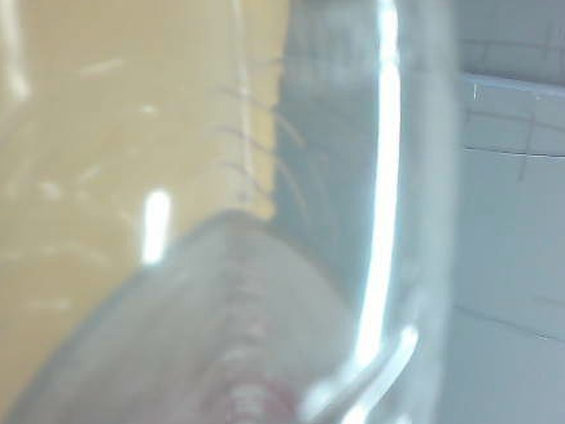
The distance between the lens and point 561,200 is 153.0 cm.
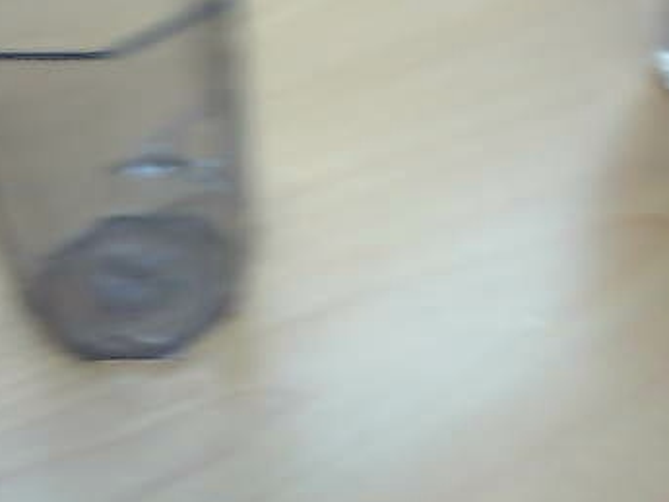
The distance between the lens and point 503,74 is 34.3 cm.
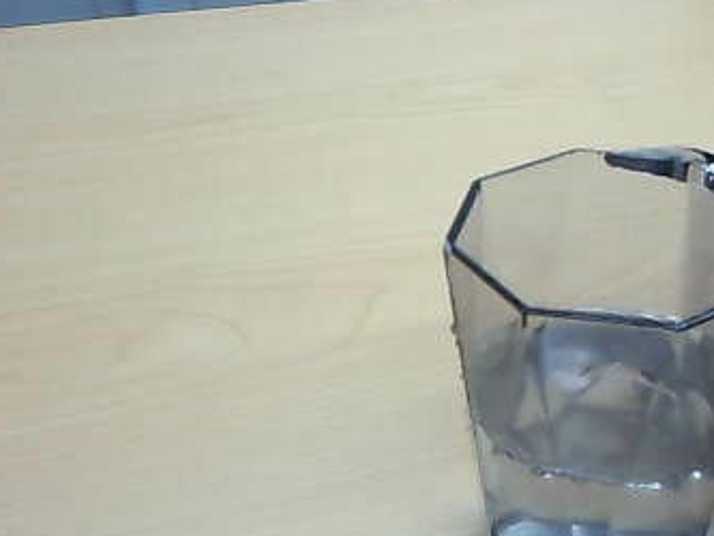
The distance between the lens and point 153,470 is 31.6 cm.
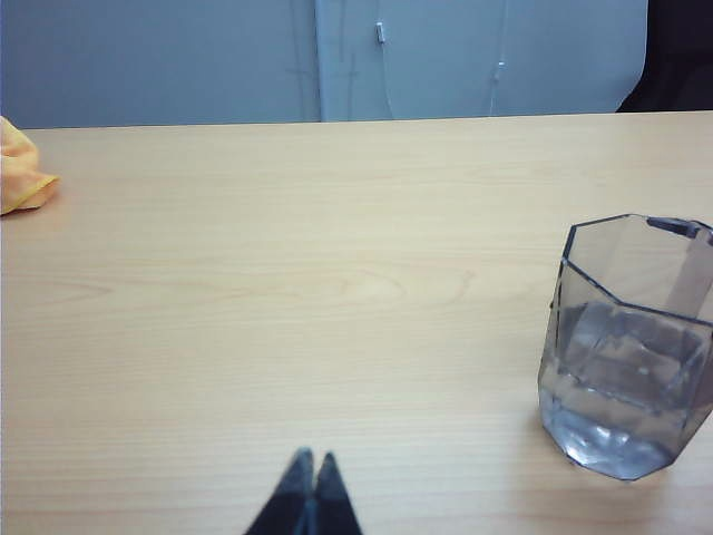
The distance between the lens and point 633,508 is 22.6 cm.
